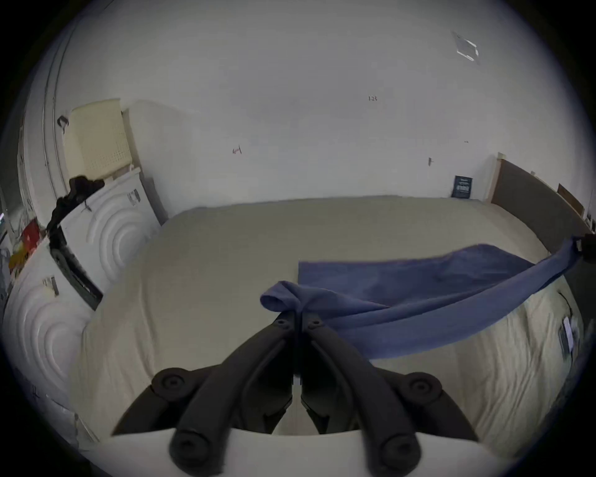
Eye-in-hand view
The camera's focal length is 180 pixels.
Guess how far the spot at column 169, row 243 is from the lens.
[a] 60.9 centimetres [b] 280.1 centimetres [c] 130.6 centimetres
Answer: a
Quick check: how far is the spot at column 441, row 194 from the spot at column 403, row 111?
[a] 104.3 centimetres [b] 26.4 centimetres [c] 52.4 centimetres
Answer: c
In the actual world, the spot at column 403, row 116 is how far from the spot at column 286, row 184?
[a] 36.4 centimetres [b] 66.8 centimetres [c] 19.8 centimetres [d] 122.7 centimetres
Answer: b
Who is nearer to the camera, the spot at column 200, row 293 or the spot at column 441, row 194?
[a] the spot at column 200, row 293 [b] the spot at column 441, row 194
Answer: a
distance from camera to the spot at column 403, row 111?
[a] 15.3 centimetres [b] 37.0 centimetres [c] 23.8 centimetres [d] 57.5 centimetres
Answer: d
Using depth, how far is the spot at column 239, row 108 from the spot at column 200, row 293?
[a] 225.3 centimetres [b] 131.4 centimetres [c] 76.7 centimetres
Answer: c
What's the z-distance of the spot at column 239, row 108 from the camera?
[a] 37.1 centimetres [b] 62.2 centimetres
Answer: b
